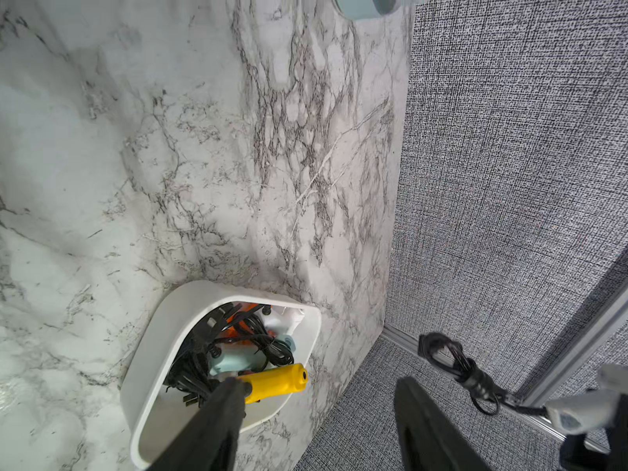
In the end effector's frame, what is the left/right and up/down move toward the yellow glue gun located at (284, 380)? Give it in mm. The gripper should go 33 mm left and 169 mm down.
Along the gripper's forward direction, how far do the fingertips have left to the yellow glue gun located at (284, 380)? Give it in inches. Approximately 5.1 in.
